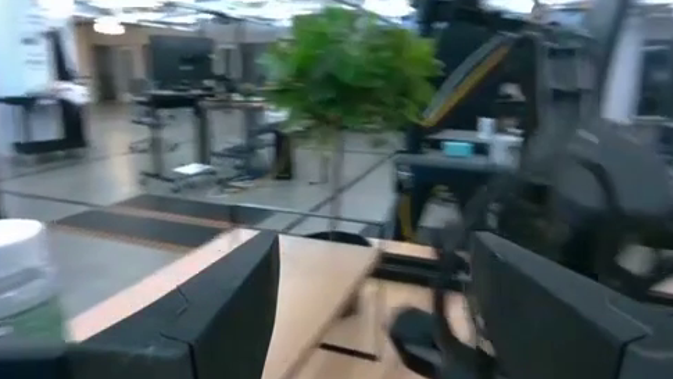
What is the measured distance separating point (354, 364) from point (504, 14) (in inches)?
37.26

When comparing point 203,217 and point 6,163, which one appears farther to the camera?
point 6,163

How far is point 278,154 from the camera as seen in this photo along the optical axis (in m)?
4.634

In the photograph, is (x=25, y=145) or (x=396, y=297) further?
(x=25, y=145)

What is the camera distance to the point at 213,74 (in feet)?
13.635

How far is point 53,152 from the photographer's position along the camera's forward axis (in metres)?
5.139

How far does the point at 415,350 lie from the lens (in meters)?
0.320

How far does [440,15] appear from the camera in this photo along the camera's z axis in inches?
42.96

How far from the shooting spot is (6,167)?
4.907 meters

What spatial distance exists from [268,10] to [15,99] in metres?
2.905

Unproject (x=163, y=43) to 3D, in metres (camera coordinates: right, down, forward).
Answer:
(-1.496, -1.257, 3.812)

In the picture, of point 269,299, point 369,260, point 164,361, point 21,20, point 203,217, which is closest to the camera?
point 164,361

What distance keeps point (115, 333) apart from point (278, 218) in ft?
11.459

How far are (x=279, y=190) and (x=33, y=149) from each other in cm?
300.0

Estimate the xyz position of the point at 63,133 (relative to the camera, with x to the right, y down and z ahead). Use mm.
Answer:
(-3156, -641, 5123)

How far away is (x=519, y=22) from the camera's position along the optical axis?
1111mm

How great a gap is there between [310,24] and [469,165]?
62.8cm

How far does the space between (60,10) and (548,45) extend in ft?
19.501

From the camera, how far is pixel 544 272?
0.082 meters

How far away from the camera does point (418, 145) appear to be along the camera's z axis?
113.8 centimetres

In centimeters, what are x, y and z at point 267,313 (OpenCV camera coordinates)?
(-1.4, 2.5, 9.4)

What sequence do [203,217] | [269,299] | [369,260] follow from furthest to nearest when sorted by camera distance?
[203,217]
[369,260]
[269,299]

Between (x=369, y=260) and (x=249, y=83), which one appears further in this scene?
(x=249, y=83)
